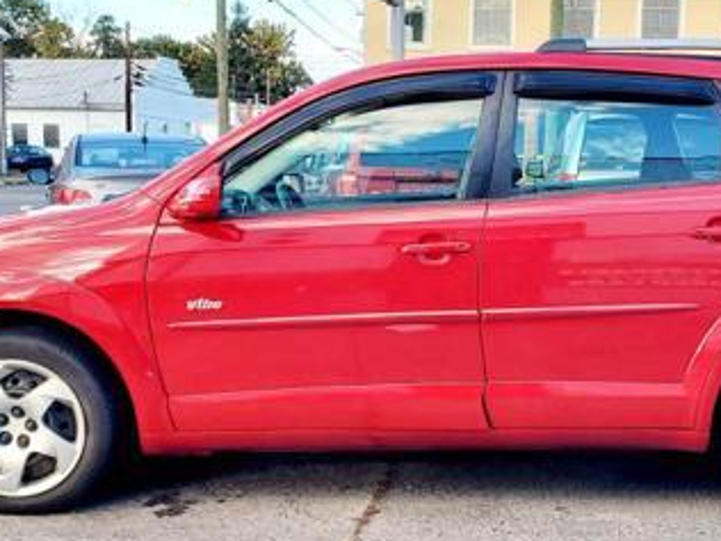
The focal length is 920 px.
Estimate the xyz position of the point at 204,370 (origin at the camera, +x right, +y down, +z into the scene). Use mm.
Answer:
(-566, 366, 3465)

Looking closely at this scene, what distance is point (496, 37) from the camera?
1085 inches

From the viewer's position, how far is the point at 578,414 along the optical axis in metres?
3.36

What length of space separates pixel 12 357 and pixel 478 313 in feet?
5.62

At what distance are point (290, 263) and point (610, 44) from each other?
1547mm

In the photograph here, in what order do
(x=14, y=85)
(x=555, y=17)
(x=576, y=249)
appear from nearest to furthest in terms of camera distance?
(x=576, y=249)
(x=555, y=17)
(x=14, y=85)

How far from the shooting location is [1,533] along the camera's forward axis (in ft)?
11.4

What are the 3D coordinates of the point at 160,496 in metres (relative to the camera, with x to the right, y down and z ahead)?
(-0.79, 0.90, 3.79)

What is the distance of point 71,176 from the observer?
9000mm

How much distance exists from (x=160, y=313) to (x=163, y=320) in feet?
0.09

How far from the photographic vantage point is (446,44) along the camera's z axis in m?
27.7

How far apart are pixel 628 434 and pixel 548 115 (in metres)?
1.23

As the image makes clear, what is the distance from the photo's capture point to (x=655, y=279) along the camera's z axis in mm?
3256

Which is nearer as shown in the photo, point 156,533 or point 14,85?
point 156,533

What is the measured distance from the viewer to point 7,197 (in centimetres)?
2677

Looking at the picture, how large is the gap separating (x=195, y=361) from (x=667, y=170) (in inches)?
74.2

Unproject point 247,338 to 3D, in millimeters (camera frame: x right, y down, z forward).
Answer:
(-405, 248, 3424)

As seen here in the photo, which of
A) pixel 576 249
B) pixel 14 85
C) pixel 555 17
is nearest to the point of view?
pixel 576 249

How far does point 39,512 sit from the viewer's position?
11.9 feet

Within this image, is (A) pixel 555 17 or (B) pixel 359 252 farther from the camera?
(A) pixel 555 17

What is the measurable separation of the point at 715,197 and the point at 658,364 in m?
0.64

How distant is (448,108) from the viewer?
11.3 feet
